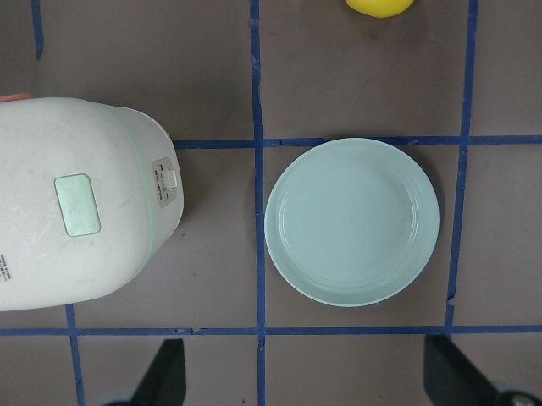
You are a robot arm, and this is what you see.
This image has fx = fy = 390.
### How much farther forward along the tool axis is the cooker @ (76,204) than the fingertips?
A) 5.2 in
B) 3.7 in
A) 5.2 in

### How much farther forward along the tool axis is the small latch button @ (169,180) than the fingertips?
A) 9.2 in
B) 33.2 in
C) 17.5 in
A) 9.2 in

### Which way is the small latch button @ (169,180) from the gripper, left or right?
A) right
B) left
B) left

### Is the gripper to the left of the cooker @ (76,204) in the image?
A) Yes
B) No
B) No

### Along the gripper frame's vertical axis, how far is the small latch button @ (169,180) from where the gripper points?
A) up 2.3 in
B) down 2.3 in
A) up 2.3 in

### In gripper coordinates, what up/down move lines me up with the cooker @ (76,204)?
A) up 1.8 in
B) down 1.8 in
A) up 1.8 in

